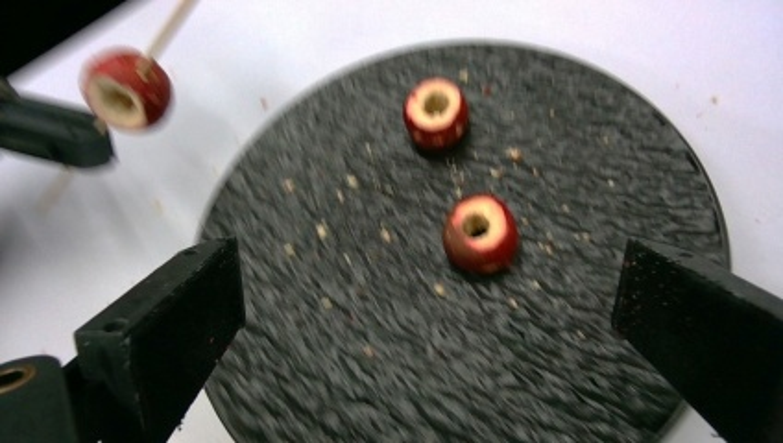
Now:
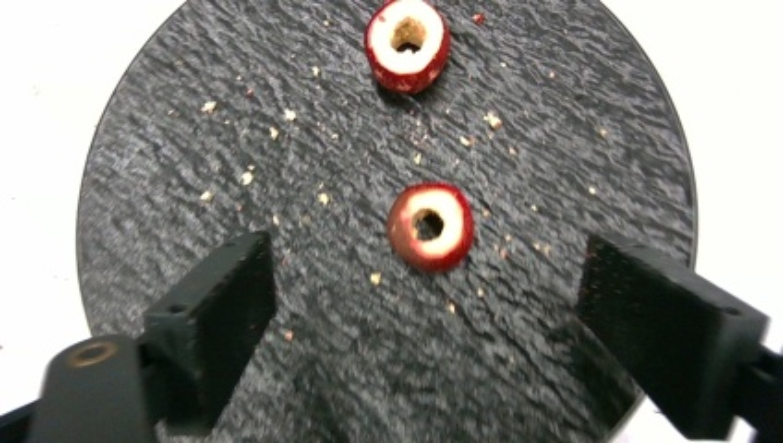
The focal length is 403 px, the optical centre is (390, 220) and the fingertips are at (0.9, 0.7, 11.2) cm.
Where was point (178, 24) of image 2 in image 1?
[261, 141]
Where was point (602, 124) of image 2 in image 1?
[603, 136]
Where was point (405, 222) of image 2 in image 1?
[456, 227]
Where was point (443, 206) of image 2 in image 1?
[486, 207]
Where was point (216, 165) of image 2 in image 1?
[298, 230]
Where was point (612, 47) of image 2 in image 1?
[593, 83]
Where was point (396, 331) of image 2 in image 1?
[464, 334]
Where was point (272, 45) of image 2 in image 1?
[333, 137]
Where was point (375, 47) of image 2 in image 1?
[411, 115]
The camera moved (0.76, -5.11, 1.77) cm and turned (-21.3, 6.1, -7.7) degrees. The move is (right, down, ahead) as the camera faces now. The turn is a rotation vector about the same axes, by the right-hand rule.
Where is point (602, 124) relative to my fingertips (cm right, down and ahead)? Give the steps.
Match in image 1: (603, 136)
Lens distortion: small
Without the rotation = (603, 136) rotated by (21.3, -6.1, 7.7) degrees = (597, 0)
Shift in y = 0 - 124 = -124 px
Pixels from centre = 0 - 220 = -220 px
Depth = (focal length * move down - pixels from centre * move ahead) / shift = (403 * (-5.11) - (-220) * 1.77) / (-124) = (-2059.33 - (-389.4)) / (-124) = -1669.93 / (-124) = 13.5 cm
Right of the camera = (x - centre x) * depth / focal length = (602 - 390) * 13.5 / 403 = 7.1 cm
Down from the camera = (y - centre y) * depth / focal length = (124 - 220) * 13.5 / 403 = -3.2 cm
From the fingertips = (right, down, depth) - fingertips = (7.1, -3.2, 13.5) - (0.9, 0.7, 11.2) = (6.2, -3.9, 2.3) cm
Between the fingers? no
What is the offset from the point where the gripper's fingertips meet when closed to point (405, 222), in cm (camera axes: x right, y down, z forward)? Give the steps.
Match in image 1: (456, 227)
Lens distortion: small
Without the rotation = (456, 227) rotated by (21.3, -6.1, 7.7) degrees = (424, 79)
Shift in y = 79 - 222 = -143 px
Pixels from centre = 79 - 220 = -141 px
Depth = (focal length * move down - pixels from centre * move ahead) / shift = (403 * (-5.11) - (-141) * 1.77) / (-143) = (-2059.33 - (-249.57)) / (-143) = -1809.76 / (-143) = 12.7 cm
Right of the camera = (x - centre x) * depth / focal length = (405 - 390) * 12.7 / 403 = 0.5 cm
Down from the camera = (y - centre y) * depth / focal length = (222 - 220) * 12.7 / 403 = 0.1 cm
From the fingertips = (right, down, depth) - fingertips = (0.5, 0.1, 12.7) - (0.9, 0.7, 11.2) = (-0.4, -0.6, 1.5) cm
Between the fingers? no
